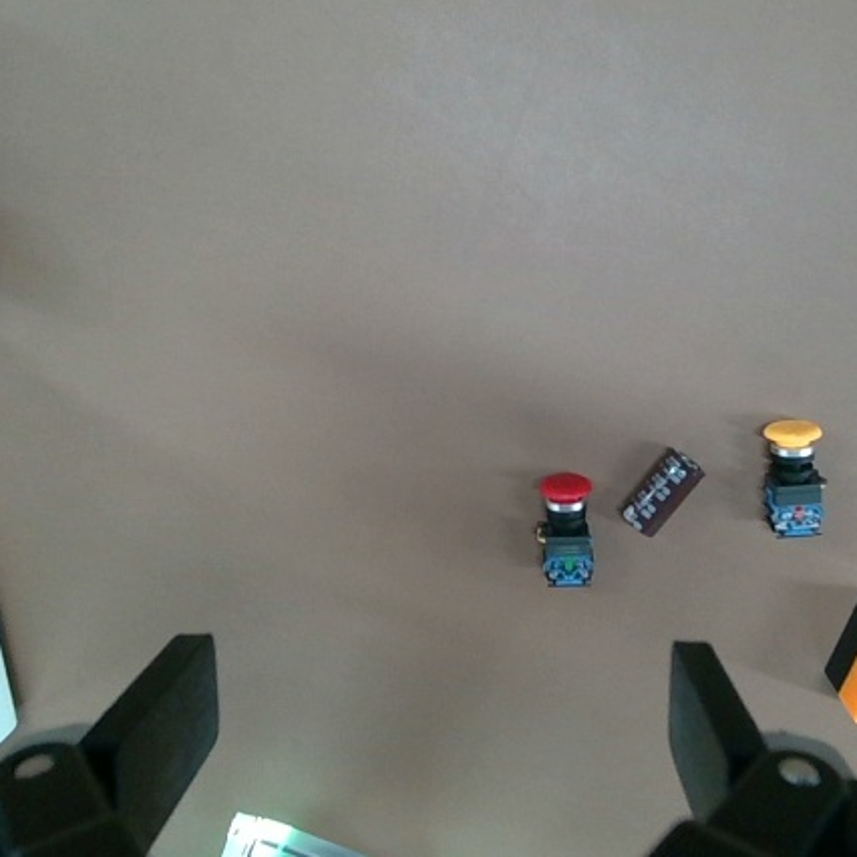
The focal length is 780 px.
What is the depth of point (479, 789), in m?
0.635
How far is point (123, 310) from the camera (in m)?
0.577
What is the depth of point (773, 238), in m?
0.542
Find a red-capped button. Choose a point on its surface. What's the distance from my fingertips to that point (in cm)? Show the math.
Where the fingertips would meet: pixel (450, 660), depth ≈ 16.4 cm
Red-capped button: pixel (562, 489), depth ≈ 55.3 cm
Forward = object depth − fingertip depth = 55.3 − 16.4 = 38.9 cm
Right of the fingertips ≈ 5.3 cm
Down from the fingertips ≈ 2.0 cm
Total distance = √(forward² + right² + down²) = √(38.9² + 5.3² + 2.0²) = 39.3 cm
